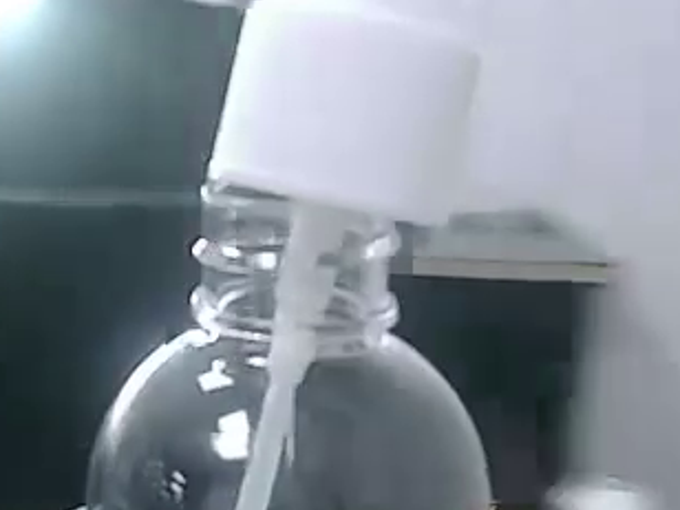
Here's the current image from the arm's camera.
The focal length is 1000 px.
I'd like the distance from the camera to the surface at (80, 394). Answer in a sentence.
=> It's roughly 0.62m from the lens.
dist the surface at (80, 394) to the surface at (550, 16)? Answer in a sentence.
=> They're about 1.65m apart.
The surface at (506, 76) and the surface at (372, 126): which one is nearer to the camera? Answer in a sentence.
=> The surface at (372, 126) is closer to the camera.
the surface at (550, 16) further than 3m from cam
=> No.
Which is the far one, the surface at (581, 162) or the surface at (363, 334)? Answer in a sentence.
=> The surface at (581, 162), it's more distant.
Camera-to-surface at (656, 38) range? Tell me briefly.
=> Somewhere near 1.87m.
